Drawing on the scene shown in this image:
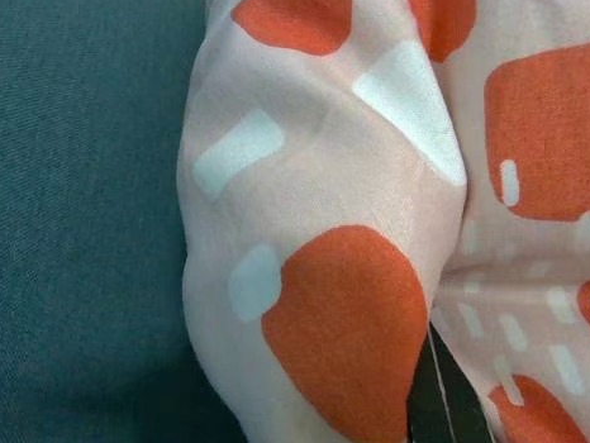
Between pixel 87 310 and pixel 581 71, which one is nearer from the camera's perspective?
pixel 581 71

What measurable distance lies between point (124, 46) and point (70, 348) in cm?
16.2

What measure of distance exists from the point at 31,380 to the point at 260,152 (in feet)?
0.511

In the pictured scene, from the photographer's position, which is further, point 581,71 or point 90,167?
point 90,167

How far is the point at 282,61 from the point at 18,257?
0.155 m

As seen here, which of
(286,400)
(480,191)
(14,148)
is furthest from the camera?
(14,148)

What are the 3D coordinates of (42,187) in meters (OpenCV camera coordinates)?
(-0.102, -0.014, 0.213)

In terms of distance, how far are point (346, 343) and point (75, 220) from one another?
0.622 feet

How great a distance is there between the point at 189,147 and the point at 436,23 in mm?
50

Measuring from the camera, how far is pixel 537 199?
80 mm

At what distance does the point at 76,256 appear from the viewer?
8.69 inches

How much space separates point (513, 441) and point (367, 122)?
5.9 cm

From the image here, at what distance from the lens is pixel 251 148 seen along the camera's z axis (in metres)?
0.083

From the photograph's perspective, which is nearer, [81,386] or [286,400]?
[286,400]

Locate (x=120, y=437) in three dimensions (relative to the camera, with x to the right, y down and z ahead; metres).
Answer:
(-0.071, 0.088, 0.217)

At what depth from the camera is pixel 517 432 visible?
0.286 ft

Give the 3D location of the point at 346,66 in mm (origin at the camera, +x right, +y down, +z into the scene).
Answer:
(8, -26, 84)

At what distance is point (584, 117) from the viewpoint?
0.074 m

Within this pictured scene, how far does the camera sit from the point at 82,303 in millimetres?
218

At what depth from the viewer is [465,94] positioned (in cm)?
8.5

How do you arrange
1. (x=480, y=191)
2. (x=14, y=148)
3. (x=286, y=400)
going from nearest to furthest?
(x=286, y=400)
(x=480, y=191)
(x=14, y=148)

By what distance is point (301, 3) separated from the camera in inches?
3.58

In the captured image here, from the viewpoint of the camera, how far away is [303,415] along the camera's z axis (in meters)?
0.064
